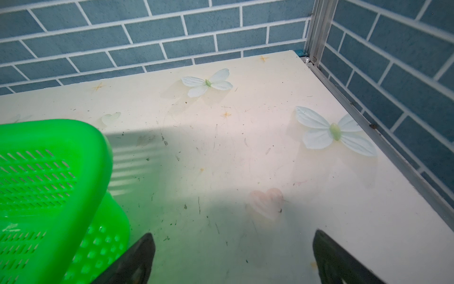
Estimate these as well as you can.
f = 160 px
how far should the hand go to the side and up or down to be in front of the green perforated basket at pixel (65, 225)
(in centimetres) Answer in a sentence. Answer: Lining up the fingers on the green perforated basket means moving them 7.8 cm to the left and 2.3 cm up.
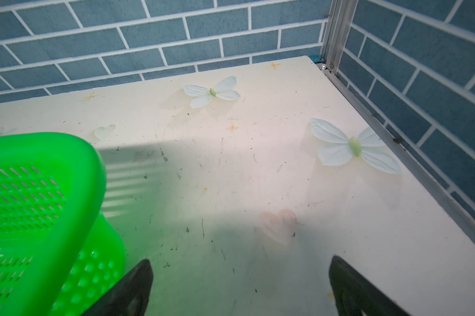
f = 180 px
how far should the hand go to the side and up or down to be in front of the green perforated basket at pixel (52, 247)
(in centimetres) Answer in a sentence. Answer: Lining up the fingers on the green perforated basket means moving them 7.9 cm to the left and 2.4 cm up.
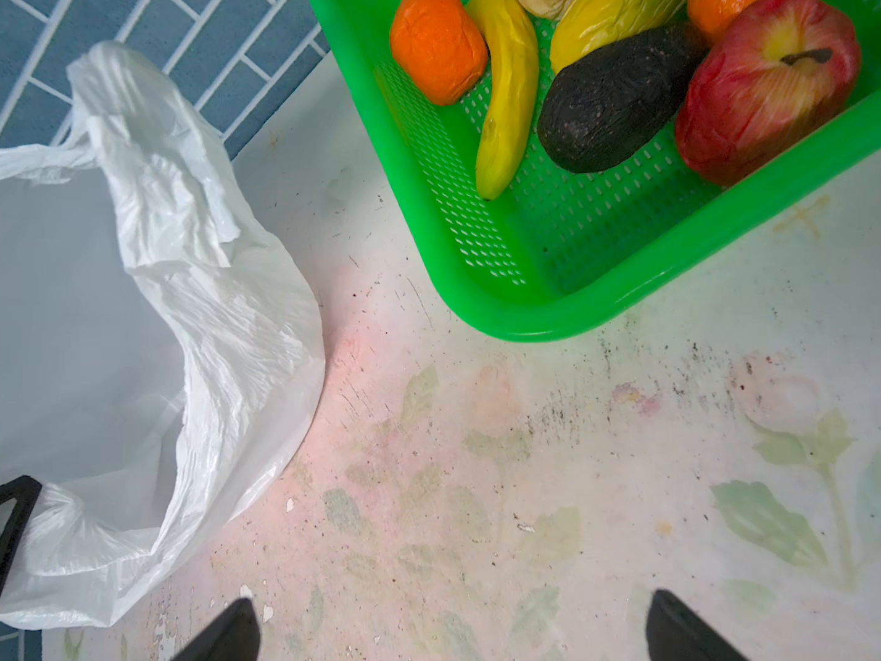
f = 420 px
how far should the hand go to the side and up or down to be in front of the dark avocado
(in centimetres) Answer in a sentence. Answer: Lining up the fingers on the dark avocado means moving them 9.5 cm to the right and 11.3 cm up.
